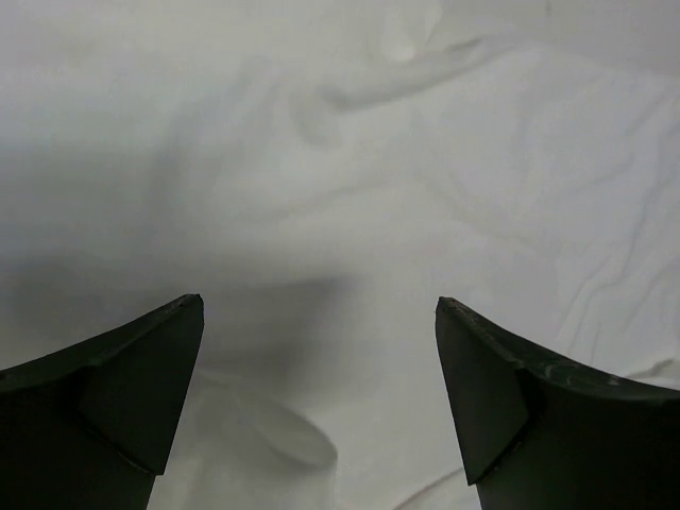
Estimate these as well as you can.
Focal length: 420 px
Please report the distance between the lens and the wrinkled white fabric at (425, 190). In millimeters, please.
roughly 223 mm
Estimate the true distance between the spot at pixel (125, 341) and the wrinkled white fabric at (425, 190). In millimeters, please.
roughly 168 mm
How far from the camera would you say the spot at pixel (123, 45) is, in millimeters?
roughly 148 mm
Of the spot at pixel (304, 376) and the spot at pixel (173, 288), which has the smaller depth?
the spot at pixel (173, 288)
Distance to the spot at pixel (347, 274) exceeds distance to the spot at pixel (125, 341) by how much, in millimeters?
roughly 110 mm
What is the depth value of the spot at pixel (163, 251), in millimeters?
roughly 167 mm
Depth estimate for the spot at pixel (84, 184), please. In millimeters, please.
roughly 151 mm
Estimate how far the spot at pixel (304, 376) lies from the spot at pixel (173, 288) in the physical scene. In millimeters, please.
roughly 79 mm
